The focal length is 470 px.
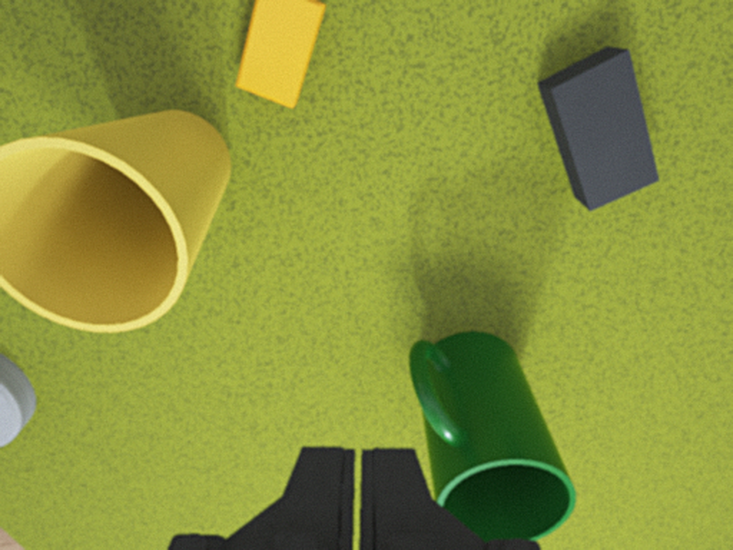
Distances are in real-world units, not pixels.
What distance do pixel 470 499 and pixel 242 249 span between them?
199mm

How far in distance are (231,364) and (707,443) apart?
0.36 meters

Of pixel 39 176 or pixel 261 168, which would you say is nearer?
pixel 39 176

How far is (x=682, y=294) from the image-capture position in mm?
298

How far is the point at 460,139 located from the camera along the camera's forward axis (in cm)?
25.1

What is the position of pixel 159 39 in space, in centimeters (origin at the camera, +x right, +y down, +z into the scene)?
(-9.9, -11.3, 22.7)

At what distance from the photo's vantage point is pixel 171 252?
0.714ft

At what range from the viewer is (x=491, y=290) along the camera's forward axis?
296 mm

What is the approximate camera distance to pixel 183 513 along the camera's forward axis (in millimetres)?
404

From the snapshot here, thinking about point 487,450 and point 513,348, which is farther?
point 513,348

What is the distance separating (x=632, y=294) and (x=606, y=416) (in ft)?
0.35

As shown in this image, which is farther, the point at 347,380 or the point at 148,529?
the point at 148,529

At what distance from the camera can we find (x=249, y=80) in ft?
0.72

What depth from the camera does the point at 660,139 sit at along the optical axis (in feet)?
0.82

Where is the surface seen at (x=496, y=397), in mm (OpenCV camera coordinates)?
(71, 67, 258)

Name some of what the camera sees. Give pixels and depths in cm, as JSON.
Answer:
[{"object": "block", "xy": [600, 128], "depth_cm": 22.7}, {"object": "mug", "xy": [488, 438], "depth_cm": 23.5}, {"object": "cup", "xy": [103, 221], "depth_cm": 21.9}]

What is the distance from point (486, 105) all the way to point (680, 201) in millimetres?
128

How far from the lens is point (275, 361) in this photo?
1.062 feet
